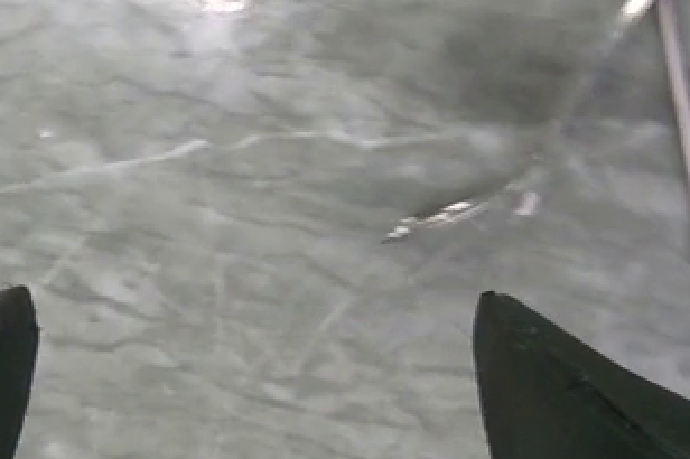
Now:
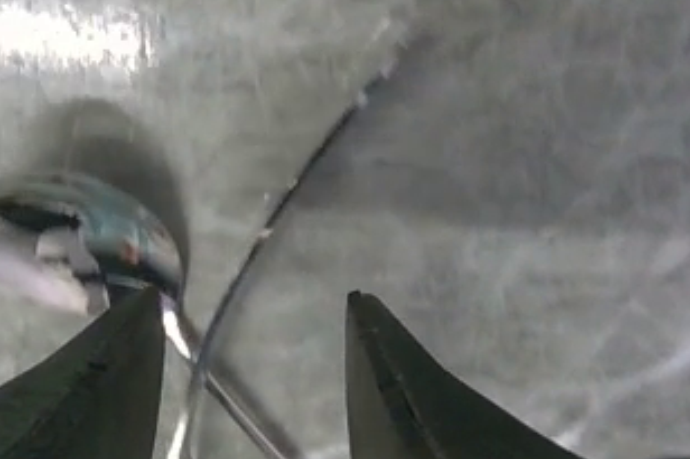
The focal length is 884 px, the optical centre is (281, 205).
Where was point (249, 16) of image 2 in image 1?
out of view
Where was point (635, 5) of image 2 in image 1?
out of view
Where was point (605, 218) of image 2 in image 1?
out of view
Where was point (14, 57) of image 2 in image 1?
out of view
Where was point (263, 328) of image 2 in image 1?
out of view
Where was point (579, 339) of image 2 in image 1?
out of view
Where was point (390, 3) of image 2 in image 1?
out of view
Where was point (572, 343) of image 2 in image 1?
out of view
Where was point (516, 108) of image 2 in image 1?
out of view
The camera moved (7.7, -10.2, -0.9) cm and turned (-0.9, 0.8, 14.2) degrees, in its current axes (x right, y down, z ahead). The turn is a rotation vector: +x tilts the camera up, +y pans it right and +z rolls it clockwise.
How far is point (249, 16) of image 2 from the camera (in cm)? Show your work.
In image 1: out of view, so can't triangulate
Depth ≈ 15.2 cm
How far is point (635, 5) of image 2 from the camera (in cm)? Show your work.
In image 1: out of view, so can't triangulate
Depth ≈ 14.3 cm
